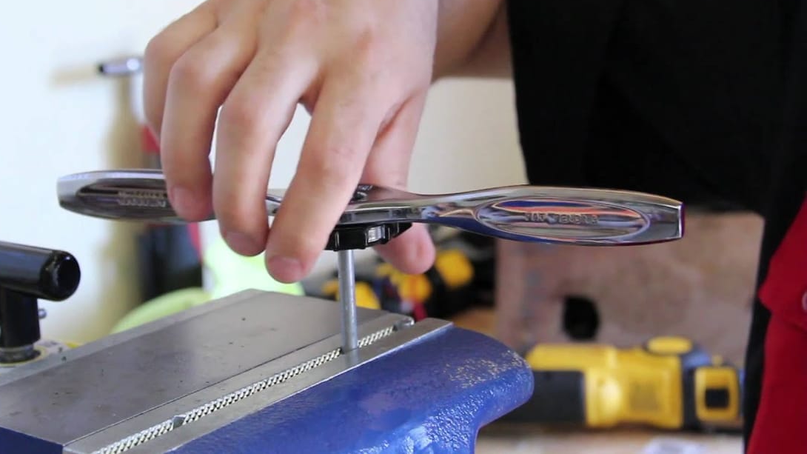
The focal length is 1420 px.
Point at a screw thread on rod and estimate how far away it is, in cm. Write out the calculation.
Pixel: (348, 300)
Opposite edges: (345, 250), (349, 351)
Apparent size = sqrt((349 - 345)**2 + (351 - 250)**2) = 101 px
True size ~ 4.4 cm
Depth = focal length * true size / apparent size = 1420 * 4.4 / 101 = 61.9 cm
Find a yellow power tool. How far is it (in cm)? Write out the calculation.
Pixel: (633, 386)
Opposite edges: (535, 384), (741, 388)
Apparent size = sqrt((741 - 535)**2 + (388 - 384)**2) = 206 px
True size ~ 17.2 cm
Depth = focal length * true size / apparent size = 1420 * 17.2 / 206 = 118.6 cm
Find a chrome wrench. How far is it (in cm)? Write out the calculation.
Pixel: (408, 209)
Opposite edges: (61, 205), (679, 223)
Apparent size = sqrt((679 - 61)**2 + (223 - 205)**2) = 618 px
True size ~ 24.4 cm
Depth = focal length * true size / apparent size = 1420 * 24.4 / 618 = 56.1 cm
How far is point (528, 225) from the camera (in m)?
0.549
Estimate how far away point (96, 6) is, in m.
1.112
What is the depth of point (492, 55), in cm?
81.5
